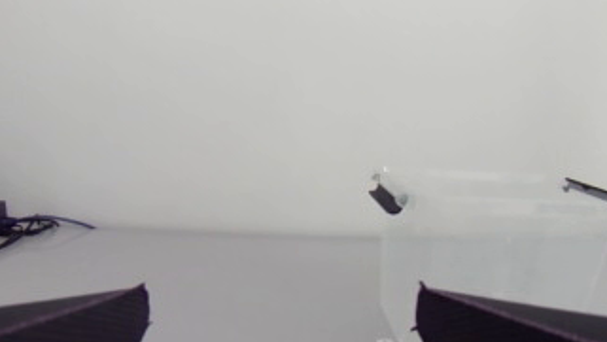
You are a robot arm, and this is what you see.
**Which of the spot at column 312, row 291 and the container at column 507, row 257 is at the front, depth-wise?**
container at column 507, row 257

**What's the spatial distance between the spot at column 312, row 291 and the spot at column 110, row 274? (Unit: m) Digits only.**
0.293

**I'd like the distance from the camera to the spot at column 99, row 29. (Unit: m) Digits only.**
0.719

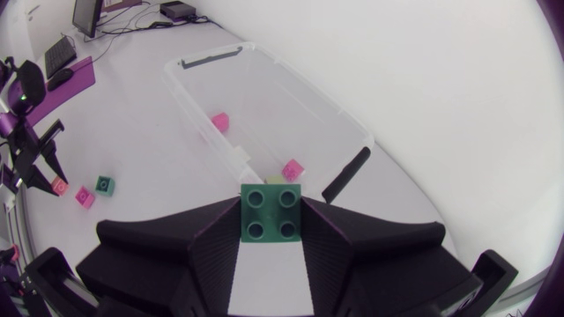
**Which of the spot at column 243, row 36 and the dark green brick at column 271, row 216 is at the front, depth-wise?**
dark green brick at column 271, row 216

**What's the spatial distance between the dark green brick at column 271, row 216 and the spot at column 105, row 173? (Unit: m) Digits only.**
0.383

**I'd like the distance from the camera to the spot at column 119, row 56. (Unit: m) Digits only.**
0.496

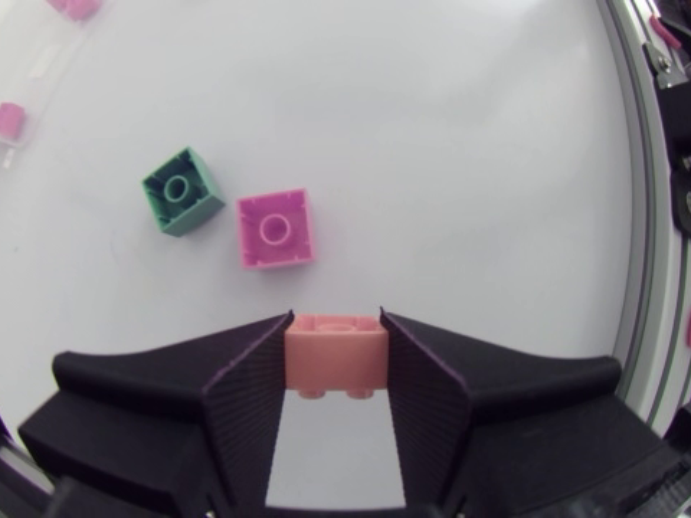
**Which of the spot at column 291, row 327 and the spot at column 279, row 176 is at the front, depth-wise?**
spot at column 291, row 327

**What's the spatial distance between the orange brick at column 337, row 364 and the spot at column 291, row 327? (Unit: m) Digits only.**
0.018

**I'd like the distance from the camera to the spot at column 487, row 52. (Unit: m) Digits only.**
0.169

